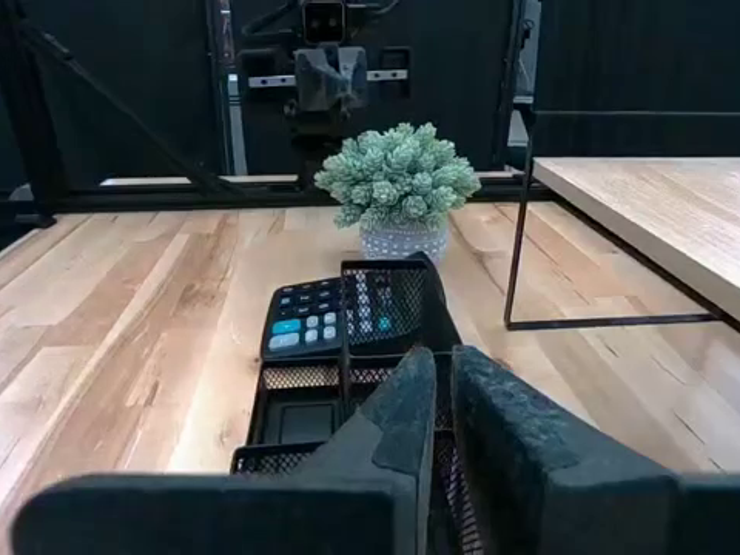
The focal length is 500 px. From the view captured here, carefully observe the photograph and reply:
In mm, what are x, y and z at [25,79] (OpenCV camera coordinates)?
(-426, -245, 630)

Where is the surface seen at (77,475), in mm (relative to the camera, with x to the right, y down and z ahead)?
(-167, 113, 289)

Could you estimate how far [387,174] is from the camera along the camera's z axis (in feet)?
1.50

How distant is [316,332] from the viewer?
384 millimetres

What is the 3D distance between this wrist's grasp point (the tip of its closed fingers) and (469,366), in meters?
0.02

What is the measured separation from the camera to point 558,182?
317 mm

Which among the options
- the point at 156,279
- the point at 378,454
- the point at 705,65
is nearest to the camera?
the point at 378,454

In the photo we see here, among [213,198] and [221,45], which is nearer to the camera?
[213,198]

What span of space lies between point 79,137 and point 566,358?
3.615 ft

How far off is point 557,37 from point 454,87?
37.1 cm

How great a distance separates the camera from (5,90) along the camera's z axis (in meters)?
0.62

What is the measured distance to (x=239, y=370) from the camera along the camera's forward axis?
1.231 feet

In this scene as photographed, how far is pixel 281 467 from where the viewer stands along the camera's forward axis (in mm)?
276

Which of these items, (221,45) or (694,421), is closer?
(694,421)

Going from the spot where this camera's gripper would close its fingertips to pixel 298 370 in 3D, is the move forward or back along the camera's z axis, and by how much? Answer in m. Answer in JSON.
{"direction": "forward", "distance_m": 0.253}

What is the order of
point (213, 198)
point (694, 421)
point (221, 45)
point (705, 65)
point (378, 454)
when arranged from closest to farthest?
point (378, 454) → point (694, 421) → point (213, 198) → point (221, 45) → point (705, 65)

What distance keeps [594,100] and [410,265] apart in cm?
138.2

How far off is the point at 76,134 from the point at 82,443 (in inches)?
38.43

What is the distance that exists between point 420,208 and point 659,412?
0.821 ft

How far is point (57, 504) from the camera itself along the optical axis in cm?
3.5

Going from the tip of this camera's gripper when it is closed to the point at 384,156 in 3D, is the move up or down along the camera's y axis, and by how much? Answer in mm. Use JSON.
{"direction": "up", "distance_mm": 132}

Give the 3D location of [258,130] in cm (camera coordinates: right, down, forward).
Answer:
(-24.9, -32.9, 112.4)

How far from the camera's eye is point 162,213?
0.71 metres

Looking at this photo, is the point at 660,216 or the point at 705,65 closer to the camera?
the point at 660,216

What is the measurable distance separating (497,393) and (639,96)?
175.5 centimetres

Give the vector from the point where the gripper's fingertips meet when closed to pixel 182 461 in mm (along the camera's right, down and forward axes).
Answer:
(-126, 89, 187)

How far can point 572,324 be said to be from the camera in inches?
16.94
